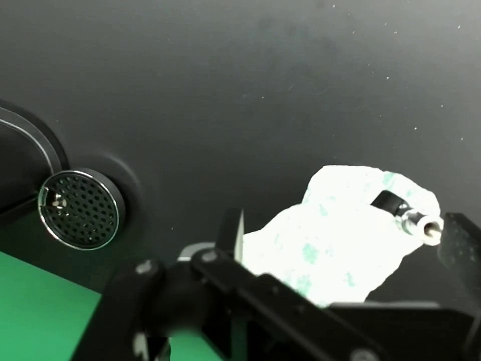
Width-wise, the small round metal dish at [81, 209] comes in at 0.09 m.
